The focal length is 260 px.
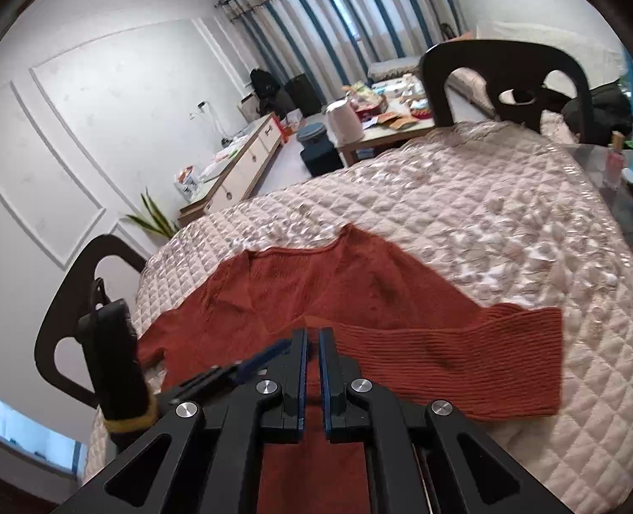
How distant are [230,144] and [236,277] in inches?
89.78

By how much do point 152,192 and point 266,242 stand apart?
5.413 ft

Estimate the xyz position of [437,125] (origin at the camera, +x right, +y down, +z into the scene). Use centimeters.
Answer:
(21.2, -23.2, 37.7)

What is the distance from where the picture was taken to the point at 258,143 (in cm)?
230.9

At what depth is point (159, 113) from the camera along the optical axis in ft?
5.250

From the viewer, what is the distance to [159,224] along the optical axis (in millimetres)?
1503

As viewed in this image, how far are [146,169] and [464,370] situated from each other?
2.026 metres

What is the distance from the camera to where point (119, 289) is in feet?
3.995

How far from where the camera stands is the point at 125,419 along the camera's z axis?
7.7cm

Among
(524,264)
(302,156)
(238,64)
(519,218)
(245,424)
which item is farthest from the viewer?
(238,64)

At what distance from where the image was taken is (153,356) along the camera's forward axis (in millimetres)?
305

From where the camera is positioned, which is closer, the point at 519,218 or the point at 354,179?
the point at 519,218

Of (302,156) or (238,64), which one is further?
(238,64)

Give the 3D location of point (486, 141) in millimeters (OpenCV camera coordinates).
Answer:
(274, -191, 321)

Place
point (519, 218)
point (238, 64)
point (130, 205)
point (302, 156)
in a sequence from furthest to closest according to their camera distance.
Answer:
1. point (238, 64)
2. point (302, 156)
3. point (130, 205)
4. point (519, 218)

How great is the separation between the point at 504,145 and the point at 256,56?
159.35 inches

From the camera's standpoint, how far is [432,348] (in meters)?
0.178

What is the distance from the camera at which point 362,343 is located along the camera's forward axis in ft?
0.684

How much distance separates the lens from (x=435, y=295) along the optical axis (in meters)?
0.211

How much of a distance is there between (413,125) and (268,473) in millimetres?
1317

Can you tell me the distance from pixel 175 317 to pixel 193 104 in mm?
2451

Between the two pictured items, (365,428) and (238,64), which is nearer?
(365,428)

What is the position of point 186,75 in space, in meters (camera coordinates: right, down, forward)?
(-1.271, -1.850, 1.875)
